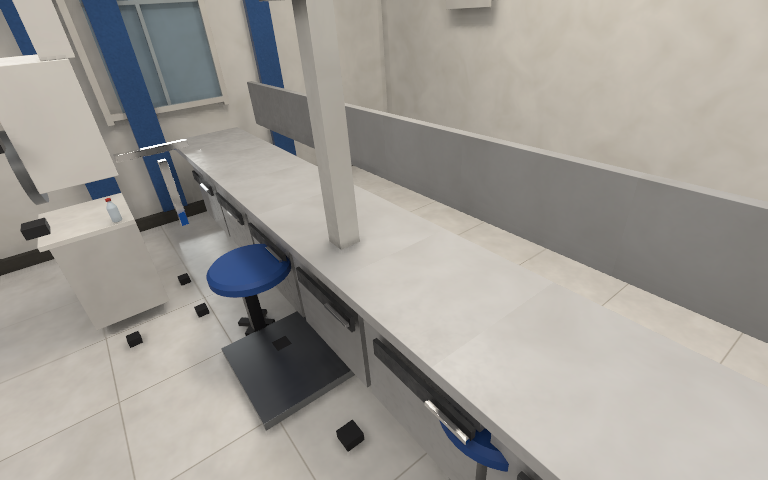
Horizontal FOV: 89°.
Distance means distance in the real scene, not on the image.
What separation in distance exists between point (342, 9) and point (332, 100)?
11.234ft

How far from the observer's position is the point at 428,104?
4434 millimetres

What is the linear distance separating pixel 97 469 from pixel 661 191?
2.446 meters

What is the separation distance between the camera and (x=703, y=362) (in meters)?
1.076

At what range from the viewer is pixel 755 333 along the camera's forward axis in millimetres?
1131

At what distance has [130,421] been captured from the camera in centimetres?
192.9

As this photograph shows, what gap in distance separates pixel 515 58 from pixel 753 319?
9.492ft

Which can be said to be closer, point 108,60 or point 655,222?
point 655,222

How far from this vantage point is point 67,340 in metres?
2.462

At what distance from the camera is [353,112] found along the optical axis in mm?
2384

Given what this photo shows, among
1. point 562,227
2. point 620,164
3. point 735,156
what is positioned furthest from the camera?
point 620,164

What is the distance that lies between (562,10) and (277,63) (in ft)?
8.414

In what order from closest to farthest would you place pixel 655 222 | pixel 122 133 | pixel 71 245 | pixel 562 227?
pixel 655 222
pixel 562 227
pixel 71 245
pixel 122 133

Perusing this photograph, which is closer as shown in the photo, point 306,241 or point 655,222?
point 655,222

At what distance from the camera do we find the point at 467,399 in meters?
1.026

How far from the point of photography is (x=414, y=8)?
13.451ft

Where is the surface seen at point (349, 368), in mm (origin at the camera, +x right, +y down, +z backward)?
(-180, 669, -2061)

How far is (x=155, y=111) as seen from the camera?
3.458 metres

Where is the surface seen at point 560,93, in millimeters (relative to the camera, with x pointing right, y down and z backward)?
(1425, -1183, -3194)

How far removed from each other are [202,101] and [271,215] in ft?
7.429

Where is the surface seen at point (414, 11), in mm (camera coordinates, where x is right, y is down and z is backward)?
(317, -2377, -4114)

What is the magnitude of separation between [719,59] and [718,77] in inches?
4.00

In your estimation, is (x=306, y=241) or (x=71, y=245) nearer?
(x=306, y=241)
